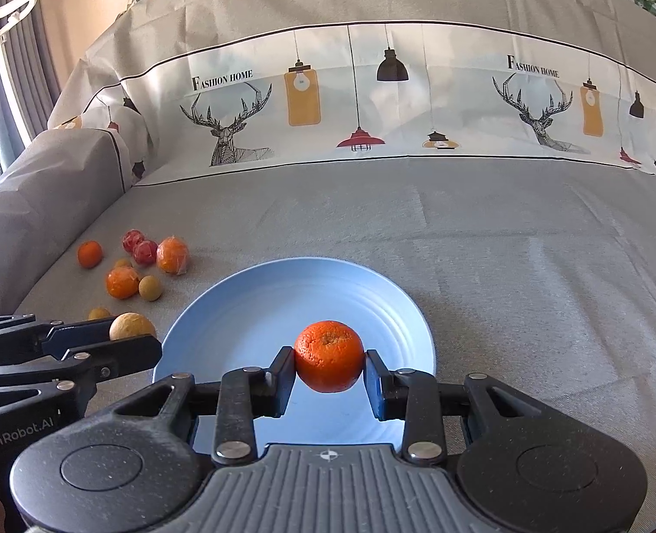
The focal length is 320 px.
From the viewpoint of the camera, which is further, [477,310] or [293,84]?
[293,84]

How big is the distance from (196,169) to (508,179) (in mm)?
530

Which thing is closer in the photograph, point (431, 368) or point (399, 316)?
point (431, 368)

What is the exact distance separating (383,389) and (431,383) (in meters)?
0.016

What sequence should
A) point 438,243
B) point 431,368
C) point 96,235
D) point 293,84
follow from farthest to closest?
point 293,84 → point 96,235 → point 438,243 → point 431,368

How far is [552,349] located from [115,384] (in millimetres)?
374

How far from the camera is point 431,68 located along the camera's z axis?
1.647ft

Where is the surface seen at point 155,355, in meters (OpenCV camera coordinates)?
(-0.091, 0.046, 0.149)

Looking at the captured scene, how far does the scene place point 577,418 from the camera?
16.2 cm

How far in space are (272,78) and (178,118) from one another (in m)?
0.212

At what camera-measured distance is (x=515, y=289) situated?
26.4 centimetres

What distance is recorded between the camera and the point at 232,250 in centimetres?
35.9

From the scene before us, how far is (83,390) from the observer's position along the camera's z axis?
9.7cm

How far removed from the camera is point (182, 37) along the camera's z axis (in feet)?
1.610

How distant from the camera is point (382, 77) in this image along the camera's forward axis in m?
0.520

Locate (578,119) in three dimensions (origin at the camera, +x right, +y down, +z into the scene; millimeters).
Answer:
(527, -318, 484)

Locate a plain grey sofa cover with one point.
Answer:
(528,258)

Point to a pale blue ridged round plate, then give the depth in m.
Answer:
[403,318], 0.236 m

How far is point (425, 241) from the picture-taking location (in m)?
0.330
